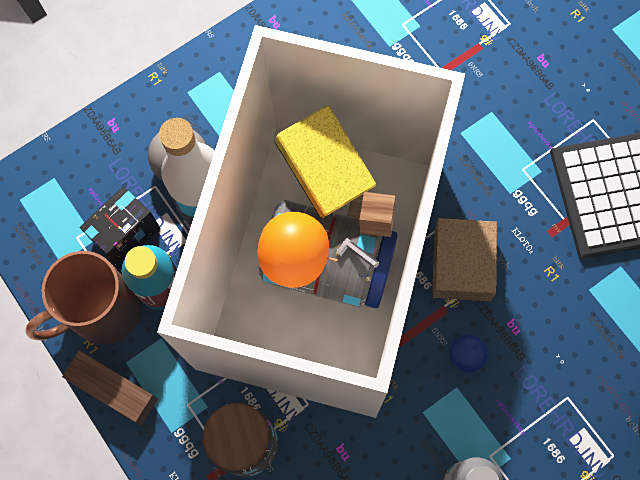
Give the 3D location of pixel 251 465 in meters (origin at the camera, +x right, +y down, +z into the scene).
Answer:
(-0.064, 0.210, 0.852)

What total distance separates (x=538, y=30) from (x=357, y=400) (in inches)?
20.27

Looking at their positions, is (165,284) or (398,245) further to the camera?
(398,245)

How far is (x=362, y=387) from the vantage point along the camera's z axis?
0.765 m

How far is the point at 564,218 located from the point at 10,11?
5.111 ft

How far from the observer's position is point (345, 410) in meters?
0.972

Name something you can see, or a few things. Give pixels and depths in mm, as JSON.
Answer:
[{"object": "cube", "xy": [377, 214], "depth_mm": 885}, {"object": "hex key", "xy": [357, 251], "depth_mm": 894}]

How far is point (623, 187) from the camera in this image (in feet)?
3.352

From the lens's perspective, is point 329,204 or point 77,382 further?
point 77,382

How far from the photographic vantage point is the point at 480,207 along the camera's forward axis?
1.033 m

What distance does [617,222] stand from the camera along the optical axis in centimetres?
100.8

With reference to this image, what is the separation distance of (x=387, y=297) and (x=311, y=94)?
235mm

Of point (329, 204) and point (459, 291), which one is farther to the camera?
point (459, 291)

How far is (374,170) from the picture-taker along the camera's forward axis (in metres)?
1.044

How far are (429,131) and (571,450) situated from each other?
365 mm

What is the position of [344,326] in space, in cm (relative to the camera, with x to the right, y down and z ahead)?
(2.7, 9.4, 99.4)

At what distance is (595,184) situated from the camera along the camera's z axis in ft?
3.347

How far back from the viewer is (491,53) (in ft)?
3.563
